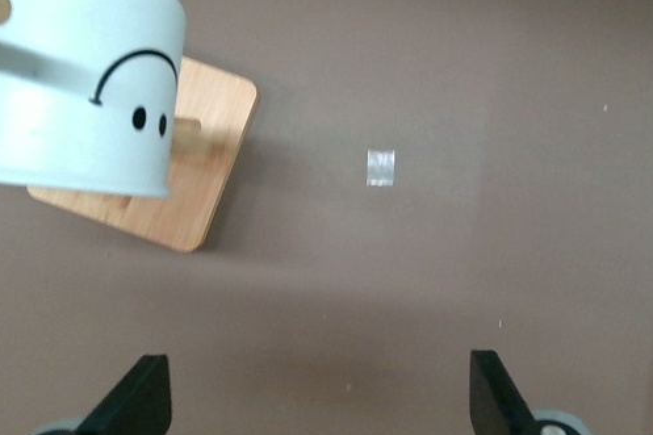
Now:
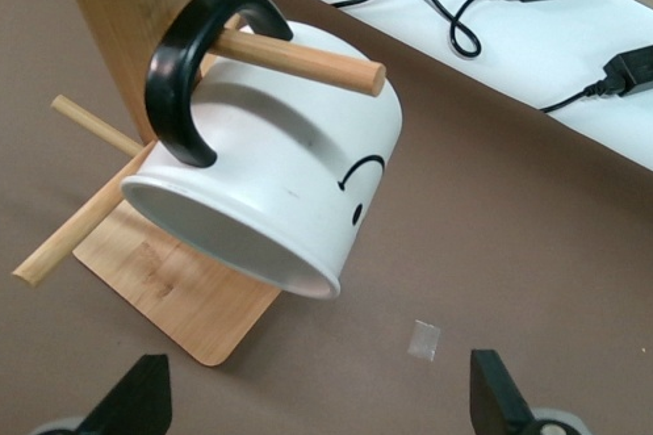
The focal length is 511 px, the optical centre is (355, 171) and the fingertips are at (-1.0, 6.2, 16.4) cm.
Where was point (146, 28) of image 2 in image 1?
out of view
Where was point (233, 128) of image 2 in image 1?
out of view
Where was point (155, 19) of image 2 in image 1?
out of view
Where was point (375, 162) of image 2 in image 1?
[139, 58]
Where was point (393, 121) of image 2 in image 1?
[141, 5]
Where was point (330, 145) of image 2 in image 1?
[59, 65]
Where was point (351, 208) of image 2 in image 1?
[124, 117]
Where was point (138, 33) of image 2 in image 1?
out of view
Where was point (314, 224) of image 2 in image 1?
[79, 153]
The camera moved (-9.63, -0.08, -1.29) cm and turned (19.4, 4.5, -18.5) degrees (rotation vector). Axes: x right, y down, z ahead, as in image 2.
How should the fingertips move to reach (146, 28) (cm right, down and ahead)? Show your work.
In image 1: out of view, so can't triangulate
Estimated depth ≈ 15.4 cm
Right of the camera = (x − centre x) × depth / focal length = (146 − 355) × 15.4 / 511 = -6.3 cm
Down from the camera = (y − centre y) × depth / focal length = (28 − 171) × 15.4 / 511 = -4.3 cm
From the fingertips = (right, down, depth) − fingertips = (-6.3, -4.3, 15.4) − (-1.0, 6.2, 16.4) = (-5.3, -10.5, -1.0) cm
Between the fingers? no
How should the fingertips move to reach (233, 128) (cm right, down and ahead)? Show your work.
In image 1: out of view, so can't triangulate
Estimated depth ≈ 17.4 cm
Right of the camera = (x − centre x) × depth / focal length = (233 − 355) × 17.4 / 511 = -4.2 cm
Down from the camera = (y − centre y) × depth / focal length = (128 − 171) × 17.4 / 511 = -1.5 cm
From the fingertips = (right, down, depth) − fingertips = (-4.2, -1.5, 17.4) − (-1.0, 6.2, 16.4) = (-3.2, -7.7, 1.0) cm
Between the fingers? no
